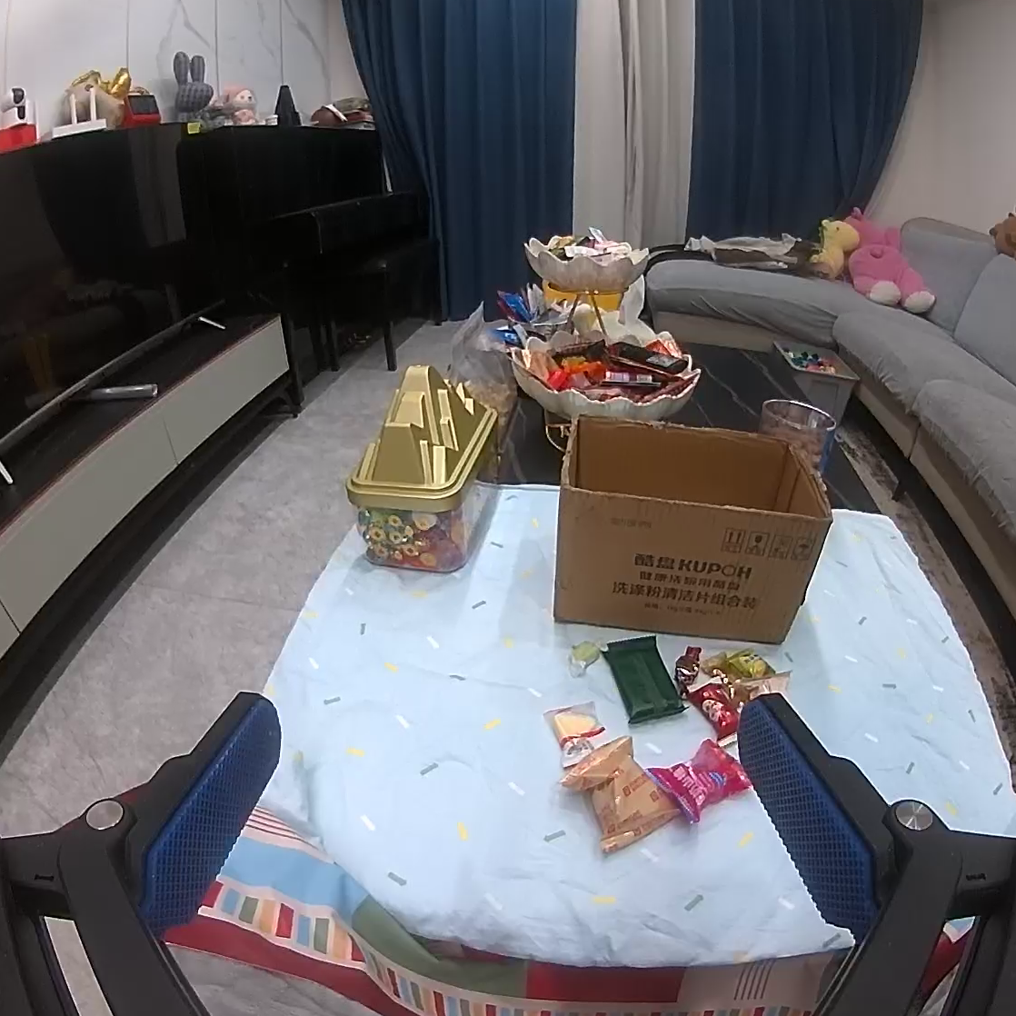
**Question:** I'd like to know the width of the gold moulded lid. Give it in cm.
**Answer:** roughly 10.3 centimetres

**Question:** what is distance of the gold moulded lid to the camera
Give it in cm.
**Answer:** roughly 53.3 centimetres

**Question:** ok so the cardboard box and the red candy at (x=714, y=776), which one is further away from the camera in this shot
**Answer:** the cardboard box

